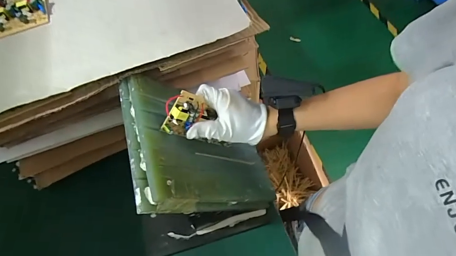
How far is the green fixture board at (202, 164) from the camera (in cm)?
40.9
